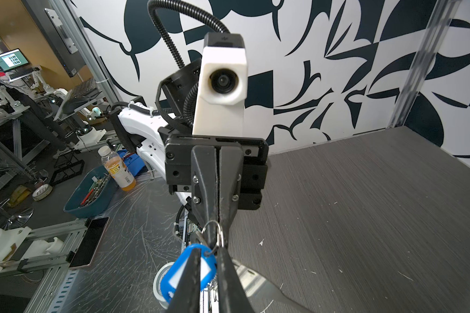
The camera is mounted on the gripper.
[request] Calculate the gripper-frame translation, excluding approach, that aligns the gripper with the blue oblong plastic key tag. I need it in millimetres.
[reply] 20 mm to the left, then 9 mm down
